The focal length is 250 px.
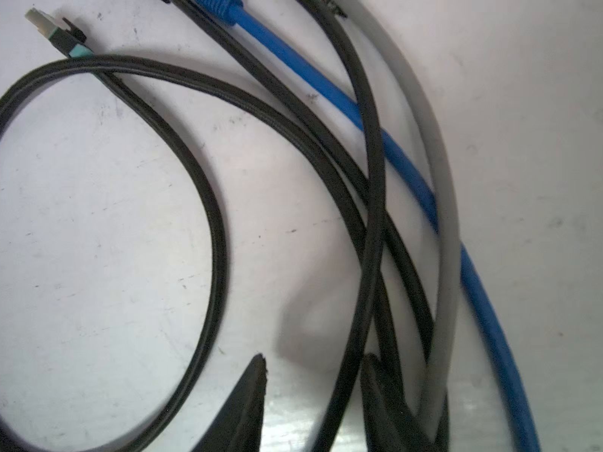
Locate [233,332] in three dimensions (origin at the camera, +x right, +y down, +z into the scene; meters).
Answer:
(-0.029, 0.043, 0.112)

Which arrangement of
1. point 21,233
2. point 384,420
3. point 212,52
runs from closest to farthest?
point 384,420
point 212,52
point 21,233

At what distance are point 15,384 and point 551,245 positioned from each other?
0.26 m

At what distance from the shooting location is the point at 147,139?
0.13m

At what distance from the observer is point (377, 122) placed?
9.1cm

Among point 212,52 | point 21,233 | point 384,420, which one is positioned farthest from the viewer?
point 21,233

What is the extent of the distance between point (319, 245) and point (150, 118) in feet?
0.30

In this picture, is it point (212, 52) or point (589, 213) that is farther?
point (212, 52)

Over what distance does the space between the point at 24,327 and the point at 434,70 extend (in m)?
0.23

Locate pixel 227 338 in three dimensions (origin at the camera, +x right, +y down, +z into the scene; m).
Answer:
(-0.032, 0.046, 0.113)

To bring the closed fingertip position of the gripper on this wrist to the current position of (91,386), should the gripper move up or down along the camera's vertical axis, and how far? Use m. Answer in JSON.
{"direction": "down", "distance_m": 0.026}

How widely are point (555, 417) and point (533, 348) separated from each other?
0.02 m

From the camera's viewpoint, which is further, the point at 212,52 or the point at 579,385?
the point at 212,52

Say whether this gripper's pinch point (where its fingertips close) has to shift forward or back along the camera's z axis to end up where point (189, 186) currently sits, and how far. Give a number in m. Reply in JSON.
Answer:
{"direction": "forward", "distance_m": 0.025}

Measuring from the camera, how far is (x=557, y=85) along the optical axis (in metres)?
0.08

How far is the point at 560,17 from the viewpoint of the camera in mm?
82

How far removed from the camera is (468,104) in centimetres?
8.9

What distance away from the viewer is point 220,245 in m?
0.11

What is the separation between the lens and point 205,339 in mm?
111

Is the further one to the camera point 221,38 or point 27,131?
point 27,131

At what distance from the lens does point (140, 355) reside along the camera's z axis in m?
0.12

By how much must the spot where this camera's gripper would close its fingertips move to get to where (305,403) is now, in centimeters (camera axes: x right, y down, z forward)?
(-0.2, 1.8, 0.9)

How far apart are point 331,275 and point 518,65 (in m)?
0.10

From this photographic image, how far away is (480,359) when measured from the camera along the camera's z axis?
8.7 cm

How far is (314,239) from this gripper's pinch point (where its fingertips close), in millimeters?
45

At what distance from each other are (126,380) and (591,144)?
20.9 centimetres

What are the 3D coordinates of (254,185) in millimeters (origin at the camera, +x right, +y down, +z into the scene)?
(-20, -16, 111)
